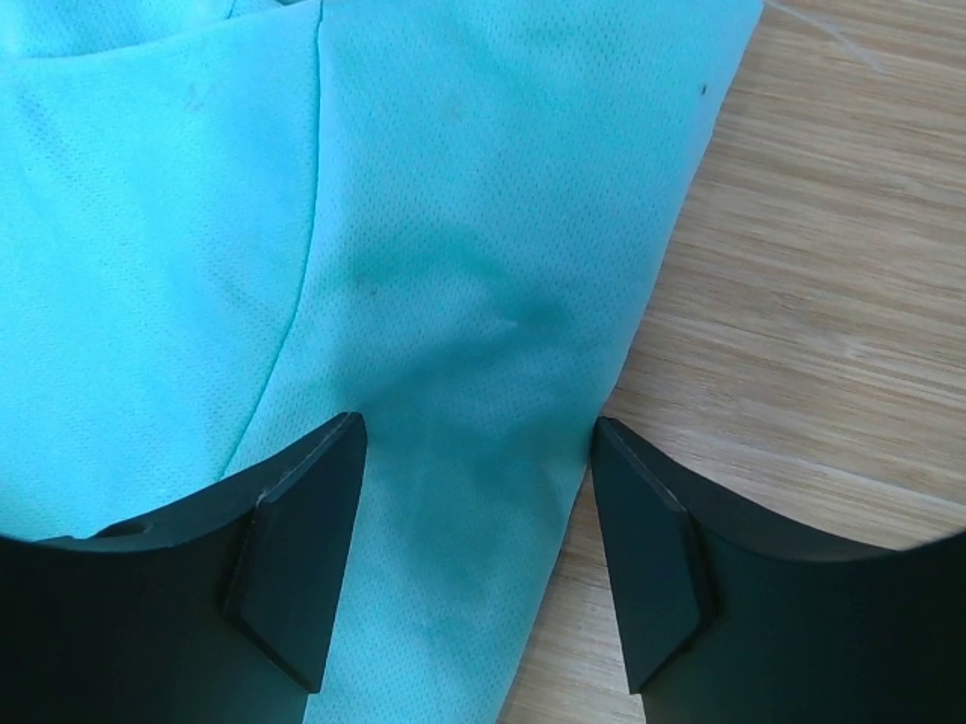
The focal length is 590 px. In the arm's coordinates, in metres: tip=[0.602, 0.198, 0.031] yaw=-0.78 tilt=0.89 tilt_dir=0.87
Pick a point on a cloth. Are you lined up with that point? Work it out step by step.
Cloth: at (283, 217)
Going straight down, the gripper lands at: (474, 432)
Error right in the picture ≈ -0.050 m
Error up in the picture ≈ 0.055 m
Picture right, in the arm's axes = (cos(yaw), sin(yaw)) = (cos(-0.78), sin(-0.78)) = (0.711, -0.703)
Picture up, in the arm's axes = (-sin(yaw), cos(yaw)) = (0.703, 0.711)
Move = error right * picture right + error up * picture up = -0.050 * (0.711, -0.703) + 0.055 * (0.703, 0.711) = (0.003, 0.074) m
Goal = tip + move = (0.602, 0.198) + (0.003, 0.074) = (0.605, 0.272) m
Distance to move = sqrt(0.003^2 + 0.074^2) = 0.074 m
Lined up (within 0.02 m)? 0.074 >= 0.02, so no
